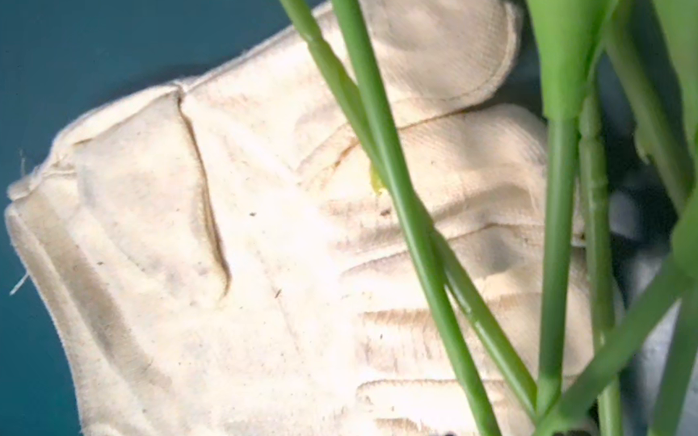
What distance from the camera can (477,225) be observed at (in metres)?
0.14

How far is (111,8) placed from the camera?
0.709 ft

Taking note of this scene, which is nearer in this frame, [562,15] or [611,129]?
[562,15]

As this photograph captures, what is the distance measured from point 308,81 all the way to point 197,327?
11.2 centimetres

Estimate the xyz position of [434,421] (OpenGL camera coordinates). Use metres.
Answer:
(0.027, -0.057, -0.169)

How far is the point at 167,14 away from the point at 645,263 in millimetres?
168

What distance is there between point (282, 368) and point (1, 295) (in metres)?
0.21

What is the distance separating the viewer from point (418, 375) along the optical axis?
0.545 ft

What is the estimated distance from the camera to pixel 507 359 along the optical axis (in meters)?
0.13

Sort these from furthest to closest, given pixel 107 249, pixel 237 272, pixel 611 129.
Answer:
pixel 107 249 → pixel 237 272 → pixel 611 129

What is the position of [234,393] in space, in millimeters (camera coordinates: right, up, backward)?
(-39, -60, -230)

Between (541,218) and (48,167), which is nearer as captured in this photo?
(541,218)

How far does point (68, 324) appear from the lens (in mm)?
283

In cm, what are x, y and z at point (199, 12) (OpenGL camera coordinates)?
(-4.5, 6.2, -18.8)

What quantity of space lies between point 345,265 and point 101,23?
0.421 feet

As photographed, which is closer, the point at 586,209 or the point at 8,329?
the point at 586,209

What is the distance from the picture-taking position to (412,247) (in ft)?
0.40

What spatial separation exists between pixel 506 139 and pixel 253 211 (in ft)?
0.32

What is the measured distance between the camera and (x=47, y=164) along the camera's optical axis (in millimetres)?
250

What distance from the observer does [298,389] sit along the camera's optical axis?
20.5cm

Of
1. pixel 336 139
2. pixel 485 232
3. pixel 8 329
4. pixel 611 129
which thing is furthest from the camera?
pixel 8 329

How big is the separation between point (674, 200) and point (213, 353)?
0.18 metres

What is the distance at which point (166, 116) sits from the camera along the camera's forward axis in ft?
0.66
